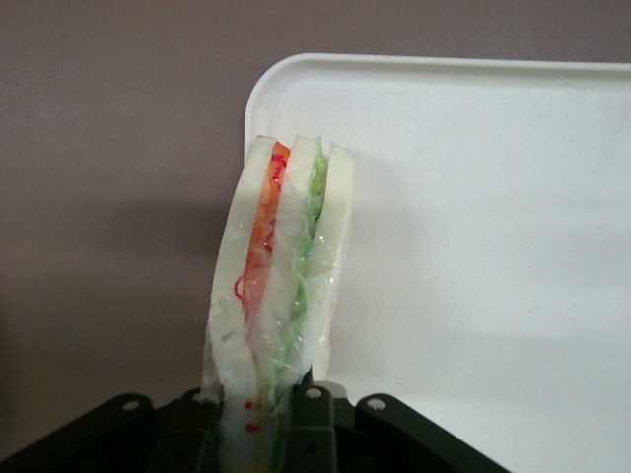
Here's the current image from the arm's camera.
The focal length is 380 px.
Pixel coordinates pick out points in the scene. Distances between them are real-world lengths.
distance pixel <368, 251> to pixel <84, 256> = 7.0 in
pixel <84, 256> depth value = 9.5 in
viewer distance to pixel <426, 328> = 9.1 in
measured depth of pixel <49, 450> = 3.4 in
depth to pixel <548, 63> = 7.8 in
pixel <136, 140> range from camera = 8.9 in
